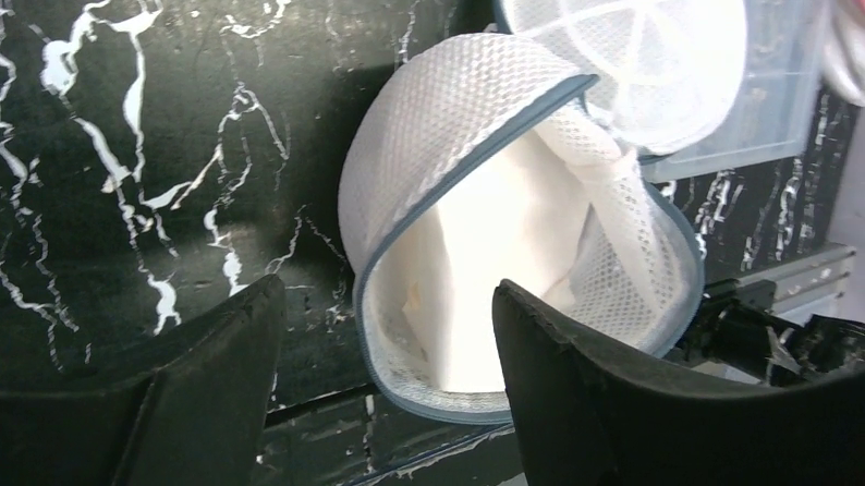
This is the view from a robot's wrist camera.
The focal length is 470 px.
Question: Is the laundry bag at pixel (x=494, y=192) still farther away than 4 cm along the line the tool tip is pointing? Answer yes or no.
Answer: yes

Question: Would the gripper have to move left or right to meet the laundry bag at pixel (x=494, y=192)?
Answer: right

